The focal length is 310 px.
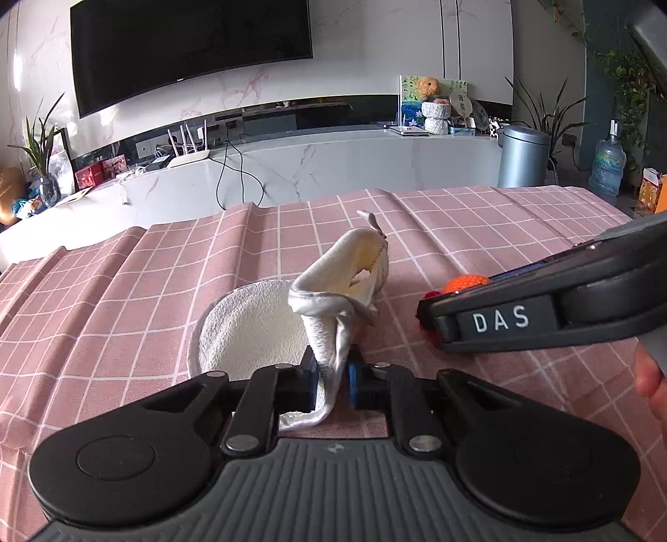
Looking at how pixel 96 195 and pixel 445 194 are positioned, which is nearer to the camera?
pixel 445 194

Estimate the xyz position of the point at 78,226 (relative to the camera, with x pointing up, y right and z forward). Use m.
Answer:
(0.269, -1.286, 1.151)

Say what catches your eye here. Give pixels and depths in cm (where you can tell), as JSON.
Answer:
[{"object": "white terry pouch", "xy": [342, 287]}, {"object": "pink checked tablecloth", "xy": [125, 292], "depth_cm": 25.2}]

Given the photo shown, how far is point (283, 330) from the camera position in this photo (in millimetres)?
163

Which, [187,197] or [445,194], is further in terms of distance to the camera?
[187,197]

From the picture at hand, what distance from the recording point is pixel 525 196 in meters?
0.387

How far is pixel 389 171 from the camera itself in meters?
1.331

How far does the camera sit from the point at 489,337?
107 millimetres

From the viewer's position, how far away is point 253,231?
324 mm

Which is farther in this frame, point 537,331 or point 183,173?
point 183,173

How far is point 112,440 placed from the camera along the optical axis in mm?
51

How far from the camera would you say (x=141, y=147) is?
1.261 meters

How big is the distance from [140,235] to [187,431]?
379mm

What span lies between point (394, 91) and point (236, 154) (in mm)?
840

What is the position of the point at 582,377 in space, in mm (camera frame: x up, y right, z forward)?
(-62, 159, 146)

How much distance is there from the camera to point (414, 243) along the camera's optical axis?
28.3 centimetres

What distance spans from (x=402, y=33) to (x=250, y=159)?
98.6 centimetres

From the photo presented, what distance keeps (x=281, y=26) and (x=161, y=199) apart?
93.3 centimetres
